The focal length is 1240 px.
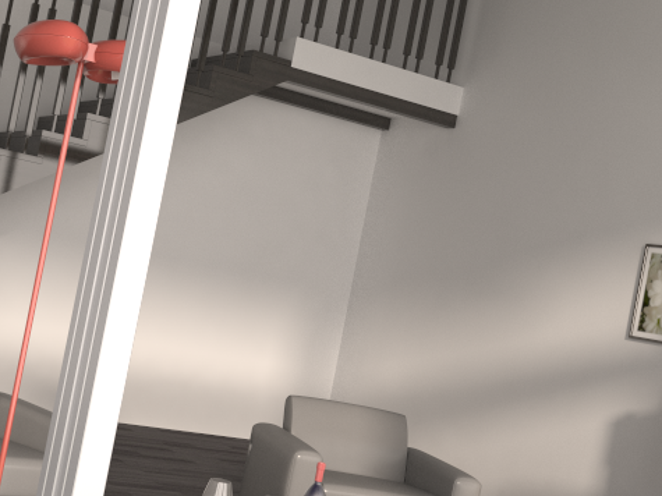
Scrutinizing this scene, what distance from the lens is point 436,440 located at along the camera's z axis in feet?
29.5

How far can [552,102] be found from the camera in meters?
8.64

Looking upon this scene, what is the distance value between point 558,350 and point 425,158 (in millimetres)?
2223

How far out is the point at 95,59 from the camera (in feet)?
10.3

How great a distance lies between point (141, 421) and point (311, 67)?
298 cm

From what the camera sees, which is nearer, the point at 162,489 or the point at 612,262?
the point at 162,489

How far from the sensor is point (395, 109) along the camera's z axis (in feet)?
30.2

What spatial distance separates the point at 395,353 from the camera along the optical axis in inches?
379

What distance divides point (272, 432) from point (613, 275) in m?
2.81

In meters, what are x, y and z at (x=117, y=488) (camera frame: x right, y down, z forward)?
(-1.16, 1.31, 6.65)

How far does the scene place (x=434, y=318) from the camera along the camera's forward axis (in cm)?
929

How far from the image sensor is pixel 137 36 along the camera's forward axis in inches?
82.5

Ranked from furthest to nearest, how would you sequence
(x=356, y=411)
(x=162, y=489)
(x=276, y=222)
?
(x=276, y=222)
(x=162, y=489)
(x=356, y=411)

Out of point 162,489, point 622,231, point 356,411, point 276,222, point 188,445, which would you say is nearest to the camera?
point 356,411

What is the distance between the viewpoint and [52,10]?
777 cm

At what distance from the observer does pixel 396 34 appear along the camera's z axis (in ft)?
34.2

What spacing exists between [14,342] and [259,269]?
2070mm

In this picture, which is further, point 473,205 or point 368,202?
point 368,202

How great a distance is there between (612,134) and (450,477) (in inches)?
122

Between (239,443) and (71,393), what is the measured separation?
7548 millimetres

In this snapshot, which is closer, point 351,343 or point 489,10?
point 489,10

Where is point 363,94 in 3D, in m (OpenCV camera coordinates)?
(0.23, -1.12, 9.05)

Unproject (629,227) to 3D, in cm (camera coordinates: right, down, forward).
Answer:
(183, -13, 783)
